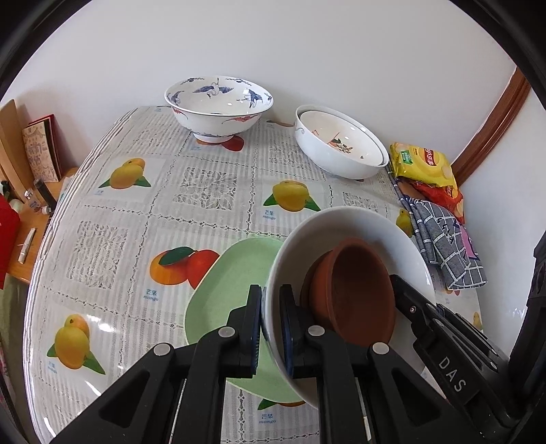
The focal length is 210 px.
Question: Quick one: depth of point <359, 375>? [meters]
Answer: Maybe 0.063 m.

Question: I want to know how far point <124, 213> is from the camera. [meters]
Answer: Roughly 0.217 m.

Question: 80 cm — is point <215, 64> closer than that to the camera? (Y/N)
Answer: Y

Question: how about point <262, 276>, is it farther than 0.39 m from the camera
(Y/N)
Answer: N

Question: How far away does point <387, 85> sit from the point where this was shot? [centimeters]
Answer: It's 33.1 cm away.

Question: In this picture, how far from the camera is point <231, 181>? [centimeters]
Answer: Point <231, 181> sits about 28.5 cm away.

